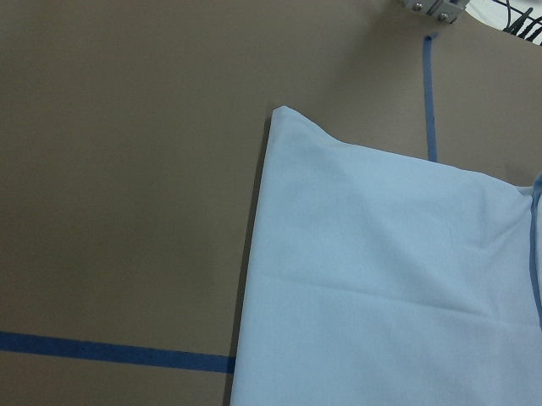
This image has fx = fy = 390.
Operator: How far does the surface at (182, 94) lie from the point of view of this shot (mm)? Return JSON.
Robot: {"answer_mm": 311}
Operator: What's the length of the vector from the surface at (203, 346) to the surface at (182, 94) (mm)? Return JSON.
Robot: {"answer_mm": 190}
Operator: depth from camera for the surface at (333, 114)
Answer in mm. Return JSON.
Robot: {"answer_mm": 350}
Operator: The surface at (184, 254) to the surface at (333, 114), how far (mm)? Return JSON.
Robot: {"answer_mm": 181}
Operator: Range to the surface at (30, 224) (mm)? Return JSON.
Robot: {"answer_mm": 247}
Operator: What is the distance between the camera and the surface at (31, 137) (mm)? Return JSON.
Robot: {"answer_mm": 265}
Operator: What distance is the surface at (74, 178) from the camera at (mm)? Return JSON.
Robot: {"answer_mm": 264}
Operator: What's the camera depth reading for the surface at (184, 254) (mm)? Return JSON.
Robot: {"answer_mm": 269}
